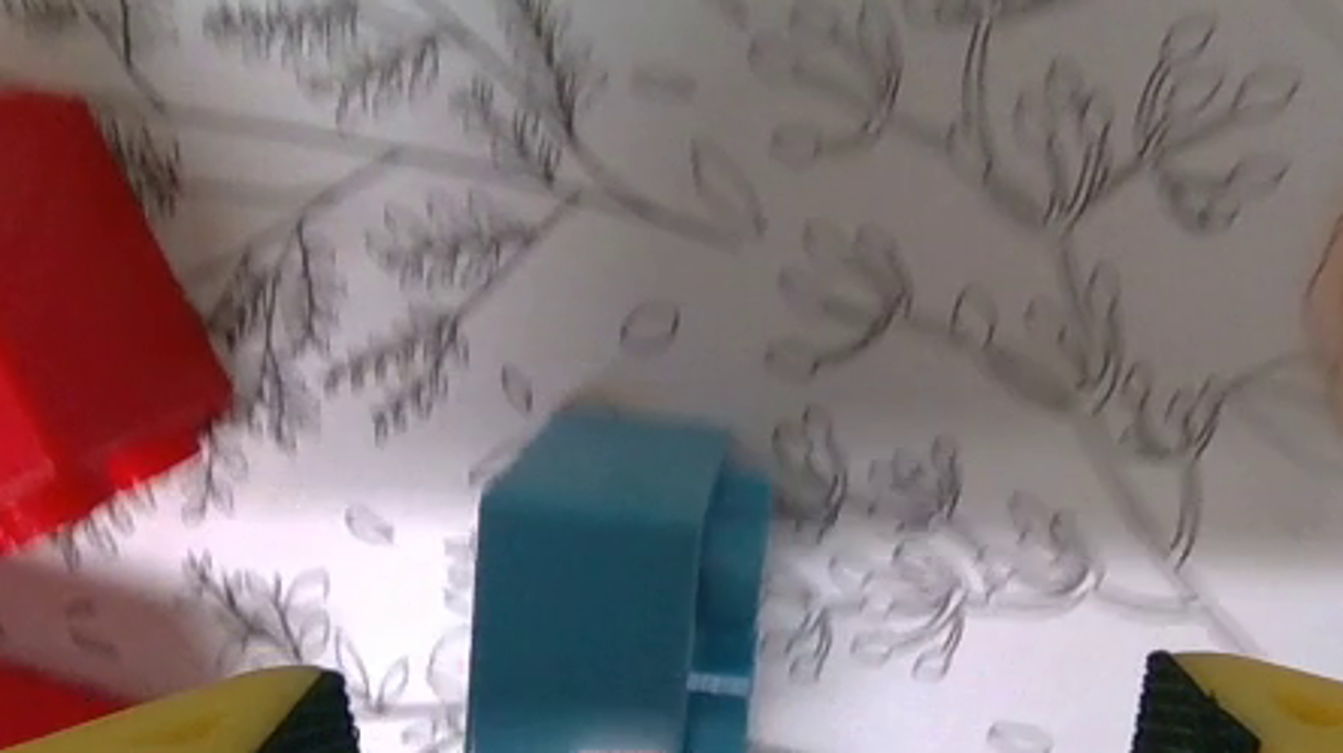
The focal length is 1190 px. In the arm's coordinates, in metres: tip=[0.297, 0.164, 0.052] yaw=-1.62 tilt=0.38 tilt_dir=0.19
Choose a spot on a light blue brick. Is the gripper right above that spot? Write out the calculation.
Light blue brick: pixel (603, 721)
Where the gripper would land: (758, 651)
Error right in the image ≈ -0.013 m
Error up in the image ≈ -0.004 m
Image right, in the arm's axes = (cos(yaw), sin(yaw)) = (cos(-1.62), sin(-1.62)) = (-0.049, -0.999)
Image up, in the arm's axes = (-sin(yaw), cos(yaw)) = (0.999, -0.049)
Move = error right · image right + error up · image up = -0.013 · (-0.049, -0.999) + (-0.004) · (0.999, -0.049) = (-0.003, 0.013) m
Target = tip + move = (0.297, 0.164) + (-0.003, 0.013) = (0.294, 0.177) m
Distance to move = √((-0.003)² + 0.013²) = 0.013 m
Lined up (within 0.02 m)? 0.013 < 0.02, so yes
